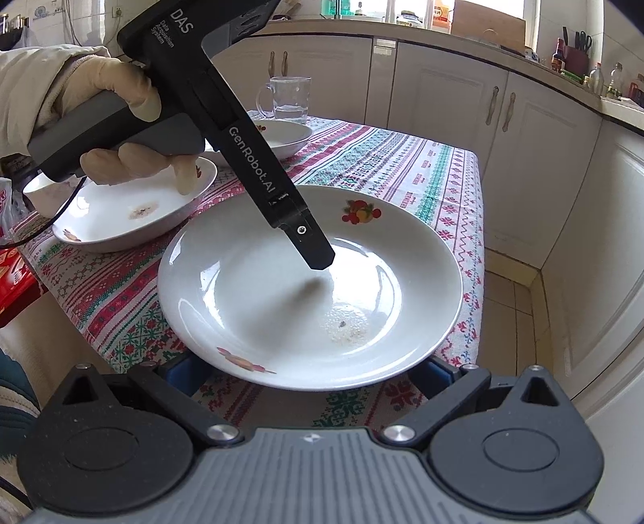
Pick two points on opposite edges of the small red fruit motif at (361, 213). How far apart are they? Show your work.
Physical span ≈ 2.8 cm
Edges: (344, 208), (377, 218)
Span in pixels = √((377 - 344)² + (218 - 208)²) = 34 px
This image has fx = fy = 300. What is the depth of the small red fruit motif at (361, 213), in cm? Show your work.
Distance = focal length · physical span / span in pixels = 300 · 2.8 / 34 = 24.7 cm
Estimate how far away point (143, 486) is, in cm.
3.6
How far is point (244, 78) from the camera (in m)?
1.060
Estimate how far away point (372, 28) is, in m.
0.713
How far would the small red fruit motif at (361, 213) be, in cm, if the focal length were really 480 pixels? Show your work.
Distance = focal length · physical span / span in pixels = 480 · 2.8 / 34 = 39.5 cm
